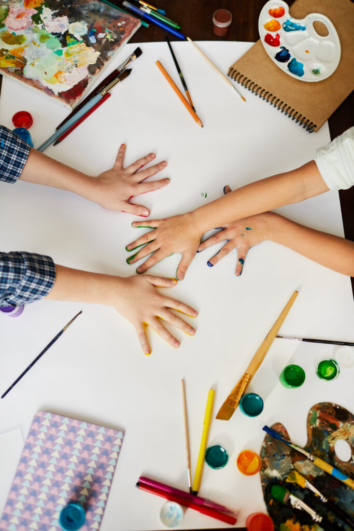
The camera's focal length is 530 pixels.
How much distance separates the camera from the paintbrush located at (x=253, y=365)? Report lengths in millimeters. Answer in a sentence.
The camera is separated from the paintbrush located at (x=253, y=365) by 835 millimeters.

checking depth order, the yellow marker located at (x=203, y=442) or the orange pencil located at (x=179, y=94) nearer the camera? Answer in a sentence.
Out of the yellow marker located at (x=203, y=442) and the orange pencil located at (x=179, y=94), closest to the camera is the yellow marker.

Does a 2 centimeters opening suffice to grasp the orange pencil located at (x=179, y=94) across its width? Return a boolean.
True

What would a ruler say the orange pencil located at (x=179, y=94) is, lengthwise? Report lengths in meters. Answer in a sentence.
The real-world length of the orange pencil located at (x=179, y=94) comes to approximately 0.149 meters.

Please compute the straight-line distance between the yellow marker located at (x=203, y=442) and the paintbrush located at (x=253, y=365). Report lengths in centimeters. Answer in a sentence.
Measured in 3D, the distance from the yellow marker located at (x=203, y=442) to the paintbrush located at (x=253, y=365) is 14.1 centimeters.

